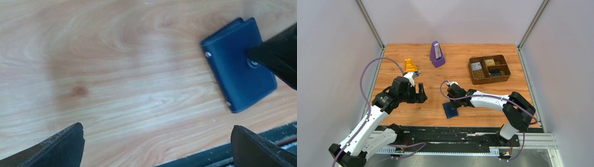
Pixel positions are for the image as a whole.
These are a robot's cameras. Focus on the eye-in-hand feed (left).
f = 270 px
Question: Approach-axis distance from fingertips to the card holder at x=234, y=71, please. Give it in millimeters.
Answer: 161 millimeters.

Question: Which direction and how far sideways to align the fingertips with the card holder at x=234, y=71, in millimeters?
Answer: Right 96 millimeters.

